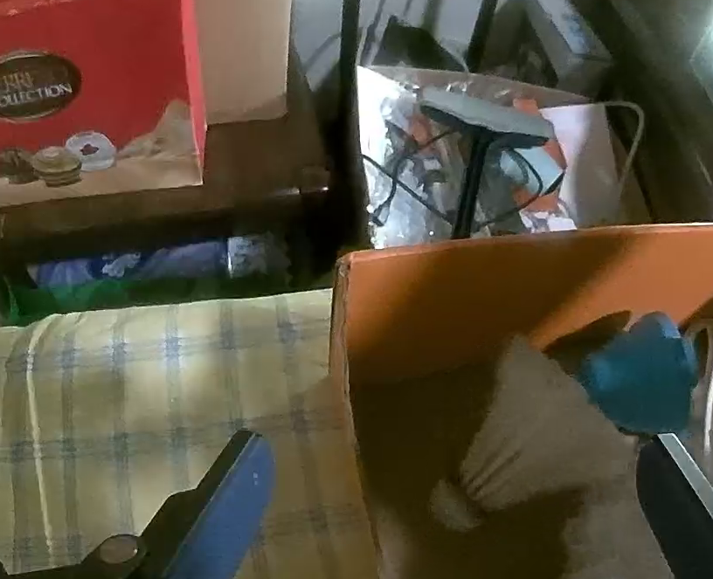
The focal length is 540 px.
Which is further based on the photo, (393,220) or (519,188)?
(519,188)

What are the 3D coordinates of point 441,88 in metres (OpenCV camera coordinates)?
(0.090, -0.227, 0.575)

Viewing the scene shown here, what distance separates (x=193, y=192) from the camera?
0.542 meters

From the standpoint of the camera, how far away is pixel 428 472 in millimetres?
230

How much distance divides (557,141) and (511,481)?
528mm

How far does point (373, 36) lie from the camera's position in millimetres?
834

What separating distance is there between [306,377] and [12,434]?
0.154 m

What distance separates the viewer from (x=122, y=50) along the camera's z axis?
15.45 inches

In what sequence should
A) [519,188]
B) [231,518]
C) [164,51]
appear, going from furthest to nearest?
[519,188] > [164,51] > [231,518]

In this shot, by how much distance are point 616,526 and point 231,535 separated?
0.431 feet

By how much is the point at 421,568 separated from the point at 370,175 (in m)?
0.369

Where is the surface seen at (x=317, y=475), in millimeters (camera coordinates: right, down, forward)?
(-19, 81, 229)

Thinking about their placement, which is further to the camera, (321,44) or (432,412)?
(321,44)

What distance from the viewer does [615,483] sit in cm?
16.7

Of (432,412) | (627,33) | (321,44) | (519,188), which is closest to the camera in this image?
(432,412)

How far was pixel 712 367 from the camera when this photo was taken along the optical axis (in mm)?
241

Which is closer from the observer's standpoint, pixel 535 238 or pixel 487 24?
pixel 535 238

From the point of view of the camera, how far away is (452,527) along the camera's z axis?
0.711ft

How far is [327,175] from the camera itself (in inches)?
22.48

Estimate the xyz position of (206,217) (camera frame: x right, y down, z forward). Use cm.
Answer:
(-15.6, -7.3, 54.3)

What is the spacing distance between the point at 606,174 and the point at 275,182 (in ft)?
1.313

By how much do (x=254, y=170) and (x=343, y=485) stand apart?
412 mm

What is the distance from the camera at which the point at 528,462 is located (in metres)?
0.197
